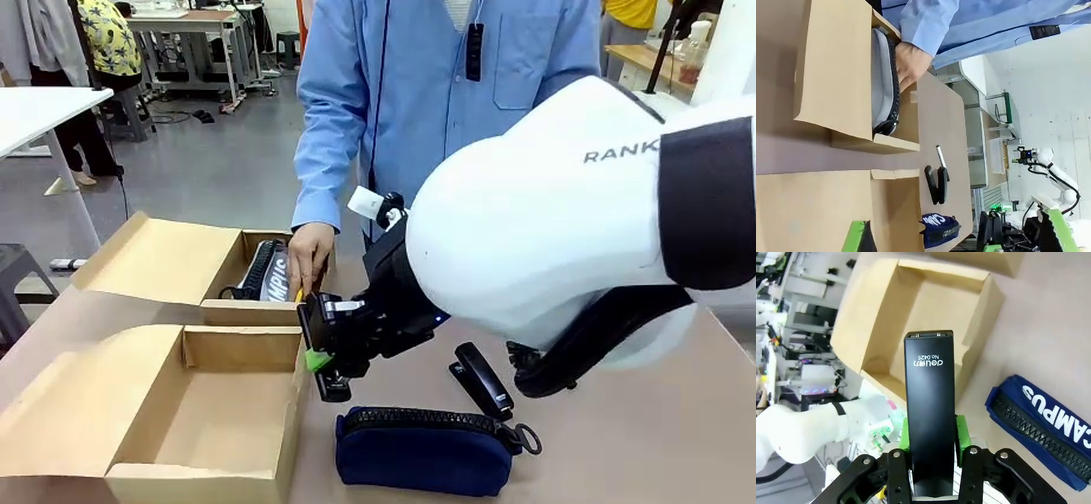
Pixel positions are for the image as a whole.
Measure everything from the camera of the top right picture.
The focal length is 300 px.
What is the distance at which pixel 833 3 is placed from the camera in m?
0.369

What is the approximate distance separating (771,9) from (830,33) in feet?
0.423

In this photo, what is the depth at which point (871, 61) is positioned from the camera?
50.4 centimetres

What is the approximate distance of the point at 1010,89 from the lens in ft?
12.118

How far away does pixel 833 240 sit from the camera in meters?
0.356

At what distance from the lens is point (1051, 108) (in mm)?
3460

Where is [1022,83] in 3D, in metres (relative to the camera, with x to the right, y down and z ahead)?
(1.268, -0.565, 3.645)

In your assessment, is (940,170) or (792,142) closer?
(792,142)

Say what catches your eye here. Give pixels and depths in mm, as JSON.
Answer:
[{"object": "box", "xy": [895, 225], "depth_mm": 619}]

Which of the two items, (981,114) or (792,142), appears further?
(981,114)

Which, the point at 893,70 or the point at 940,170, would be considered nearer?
the point at 893,70

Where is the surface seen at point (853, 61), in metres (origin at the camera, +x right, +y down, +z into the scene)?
(-0.103, -0.096, 0.422)

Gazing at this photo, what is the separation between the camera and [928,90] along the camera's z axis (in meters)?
0.941

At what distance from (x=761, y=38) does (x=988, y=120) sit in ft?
6.557

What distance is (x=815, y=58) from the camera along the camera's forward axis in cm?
32.3

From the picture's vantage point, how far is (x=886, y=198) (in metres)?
0.623

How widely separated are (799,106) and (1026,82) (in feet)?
12.067

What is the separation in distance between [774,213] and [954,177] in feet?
2.625
